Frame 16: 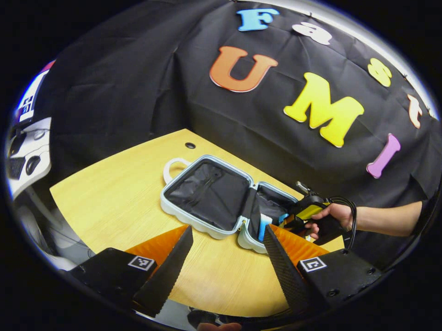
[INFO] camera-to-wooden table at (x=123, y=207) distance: 33.4 cm
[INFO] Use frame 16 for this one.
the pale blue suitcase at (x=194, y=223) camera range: 35.6 cm
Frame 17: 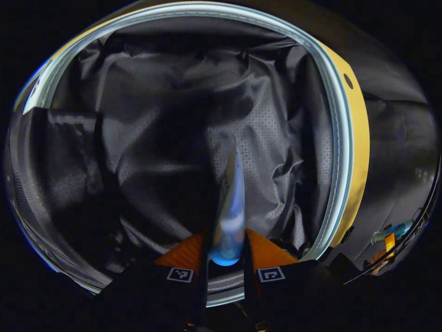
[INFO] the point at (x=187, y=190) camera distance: 15.5 cm
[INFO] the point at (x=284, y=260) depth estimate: 7.6 cm
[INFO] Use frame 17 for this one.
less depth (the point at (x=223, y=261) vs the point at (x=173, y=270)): the point at (x=173, y=270)
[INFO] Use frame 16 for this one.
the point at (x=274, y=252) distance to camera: 9.5 cm
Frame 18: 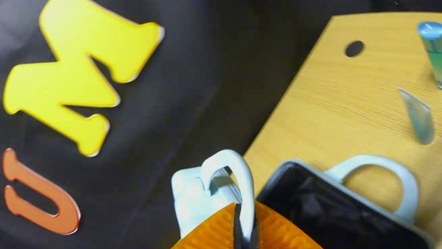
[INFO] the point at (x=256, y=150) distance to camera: 54.3 cm
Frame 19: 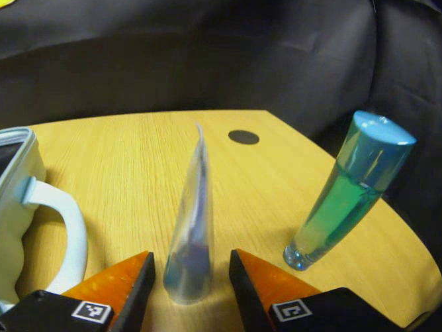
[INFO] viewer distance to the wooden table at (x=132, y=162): 25.6 cm
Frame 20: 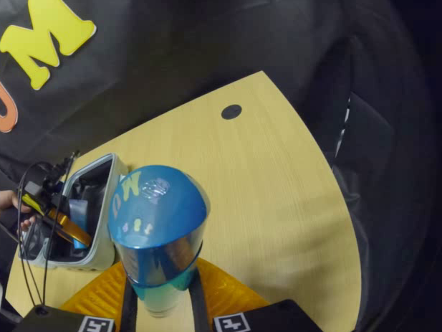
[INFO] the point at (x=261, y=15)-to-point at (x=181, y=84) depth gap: 15.6 cm
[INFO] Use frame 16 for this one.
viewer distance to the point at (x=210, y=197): 43.3 cm
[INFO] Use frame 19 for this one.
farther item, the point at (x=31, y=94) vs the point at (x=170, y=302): the point at (x=31, y=94)
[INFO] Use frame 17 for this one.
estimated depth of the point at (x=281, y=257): 8.0 cm
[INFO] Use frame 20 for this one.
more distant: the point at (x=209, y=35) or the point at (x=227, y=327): the point at (x=209, y=35)
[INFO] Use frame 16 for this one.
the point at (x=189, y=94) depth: 70.0 cm
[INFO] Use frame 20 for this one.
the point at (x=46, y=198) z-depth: 36.7 cm
